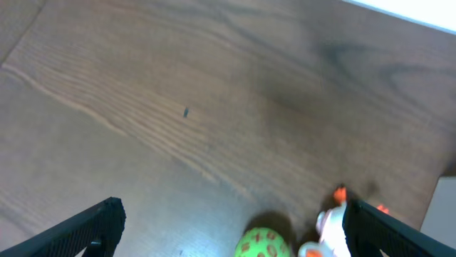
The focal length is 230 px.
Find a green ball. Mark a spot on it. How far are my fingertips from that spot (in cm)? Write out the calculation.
Where the fingertips would meet: pixel (227, 211), depth ≈ 9.5 cm
Green ball: pixel (261, 243), depth ≈ 25.7 cm
Ahead = object depth - fingertip depth = 25.7 - 9.5 = 16.2 cm
Right of the fingertips ≈ 3.7 cm
Down from the fingertips ≈ 9.3 cm
Total distance = √(ahead² + right² + down²) = √(16.2² + 3.7² + 9.3²) = 19.0 cm
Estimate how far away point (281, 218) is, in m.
0.310
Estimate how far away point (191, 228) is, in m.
0.320
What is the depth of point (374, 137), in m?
0.320
